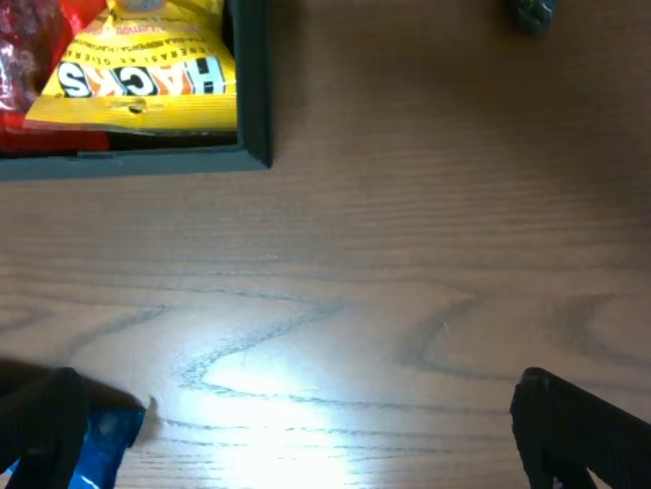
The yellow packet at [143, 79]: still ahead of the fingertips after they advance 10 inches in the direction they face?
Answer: nope
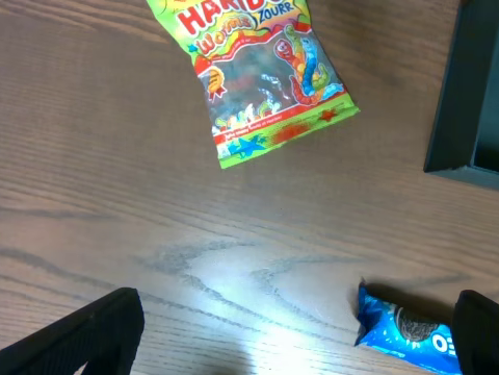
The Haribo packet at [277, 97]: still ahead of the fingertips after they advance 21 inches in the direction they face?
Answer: nope
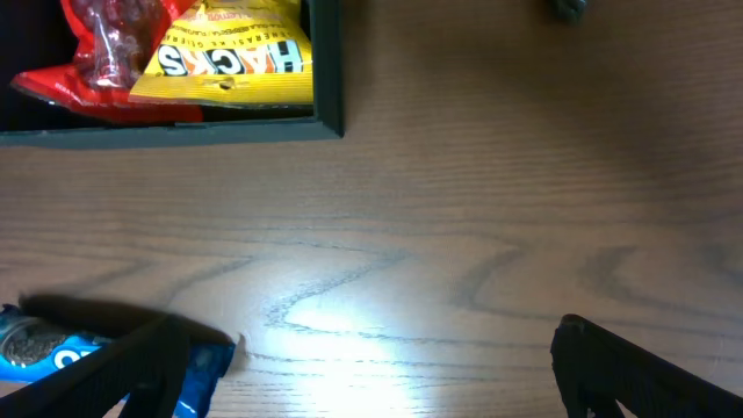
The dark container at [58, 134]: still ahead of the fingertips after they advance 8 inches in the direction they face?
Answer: nope
